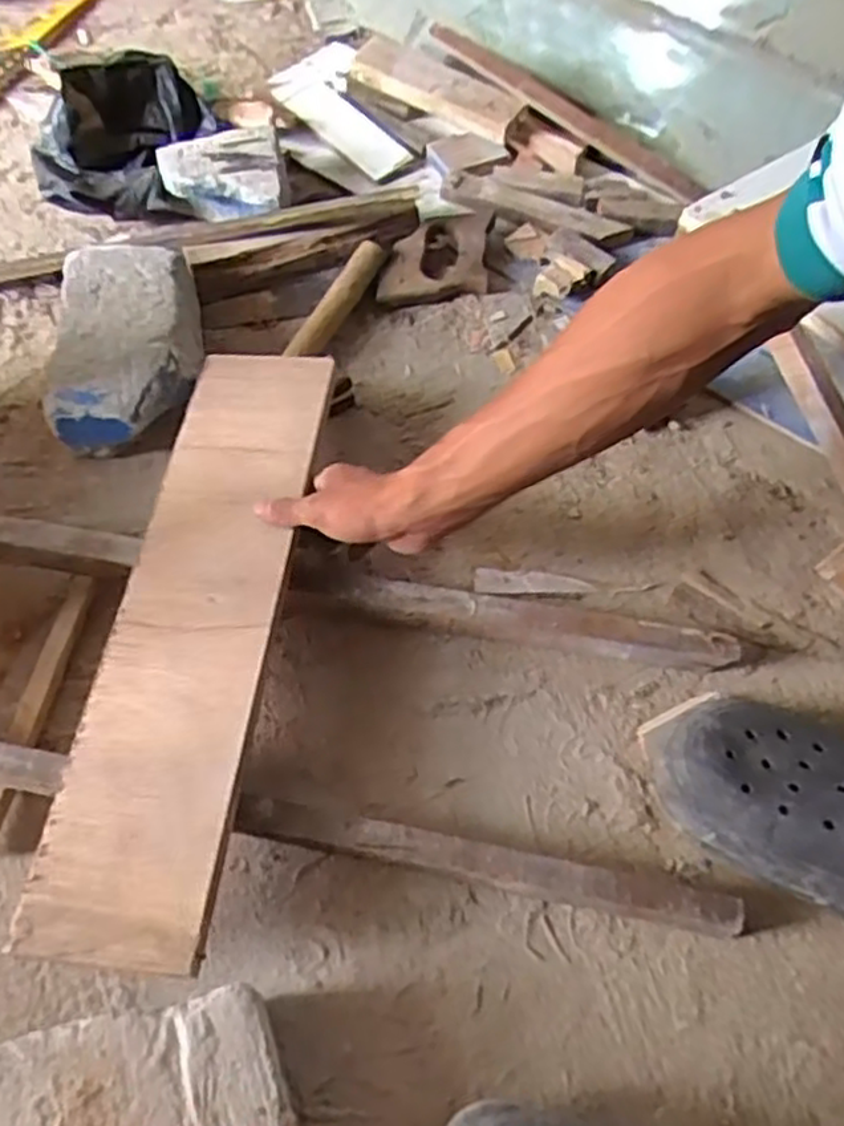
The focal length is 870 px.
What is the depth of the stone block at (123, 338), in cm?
79.5
